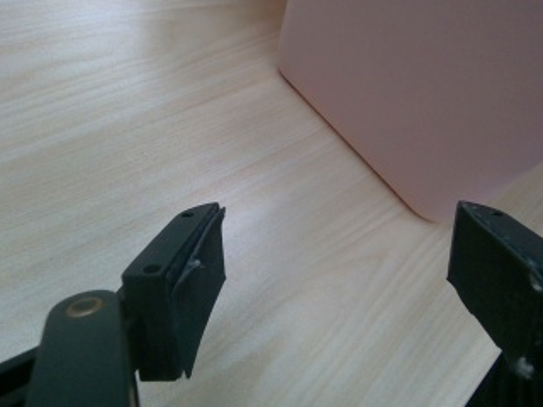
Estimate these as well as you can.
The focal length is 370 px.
1. Measure how far pixel <362, 253> and the box seen at <470, 94> are from each other. Use metres. Leave out the unit.
0.087
2. What's the camera depth reading for pixel <336, 141>? Use metres. Leave out the unit.
0.216
3. From where the camera is, is pixel <294, 312> the more distant one compared to pixel <224, 58>?
no
4. Guess how far the box seen at <470, 94> is from the lens. Use metres. Leave out the unit.
0.145
